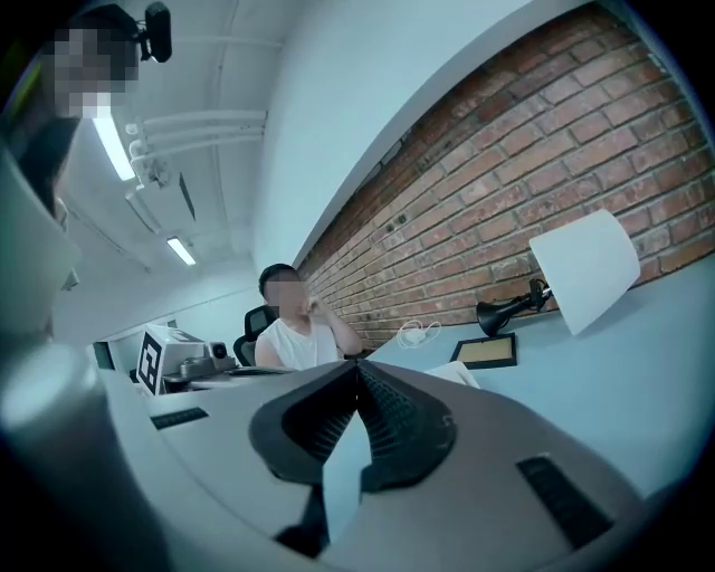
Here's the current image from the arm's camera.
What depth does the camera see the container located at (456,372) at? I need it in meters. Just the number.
0.244
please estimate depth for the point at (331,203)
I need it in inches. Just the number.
28.5
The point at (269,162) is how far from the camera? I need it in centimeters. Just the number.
122.0
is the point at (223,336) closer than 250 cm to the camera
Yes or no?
no
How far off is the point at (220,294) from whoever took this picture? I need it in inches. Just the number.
135.7
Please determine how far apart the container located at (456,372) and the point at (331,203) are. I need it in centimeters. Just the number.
75.5
